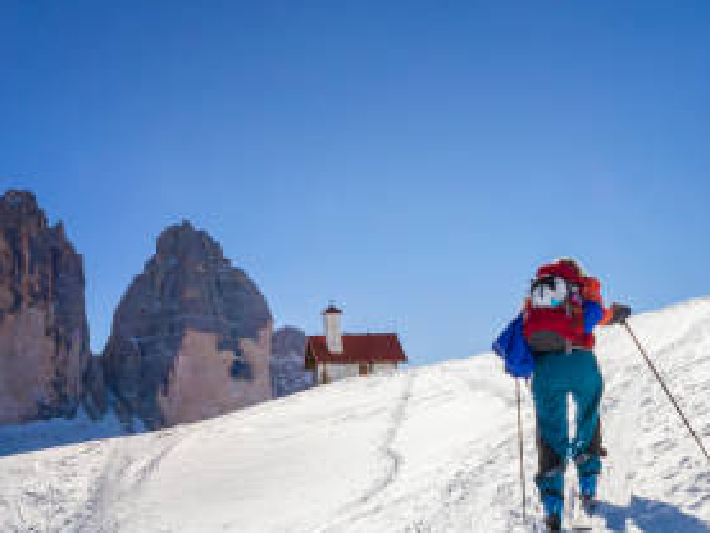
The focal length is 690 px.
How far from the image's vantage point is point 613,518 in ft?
19.3

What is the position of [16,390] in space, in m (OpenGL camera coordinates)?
(-37.04, -13.63, -71.35)

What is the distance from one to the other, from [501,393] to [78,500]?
29.5 feet

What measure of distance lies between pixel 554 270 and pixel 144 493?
32.8 feet

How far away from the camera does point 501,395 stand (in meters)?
14.8

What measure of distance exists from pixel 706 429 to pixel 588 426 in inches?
61.8

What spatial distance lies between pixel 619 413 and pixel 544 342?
3.58 m

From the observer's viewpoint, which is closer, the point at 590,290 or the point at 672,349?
the point at 590,290

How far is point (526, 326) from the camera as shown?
6.59 meters

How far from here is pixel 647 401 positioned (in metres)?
9.61

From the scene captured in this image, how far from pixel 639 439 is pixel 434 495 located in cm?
232

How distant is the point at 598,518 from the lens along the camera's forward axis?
237 inches

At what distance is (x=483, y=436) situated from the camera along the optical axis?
11161 mm

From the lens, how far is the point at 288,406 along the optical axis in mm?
22374

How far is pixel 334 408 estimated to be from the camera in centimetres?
1896

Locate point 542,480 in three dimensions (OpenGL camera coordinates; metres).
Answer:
(1.49, -1.77, -5.96)

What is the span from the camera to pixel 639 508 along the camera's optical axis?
19.4 feet

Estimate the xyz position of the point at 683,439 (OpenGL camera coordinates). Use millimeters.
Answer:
(3139, -1698, -7244)

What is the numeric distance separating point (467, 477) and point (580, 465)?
8.80 ft
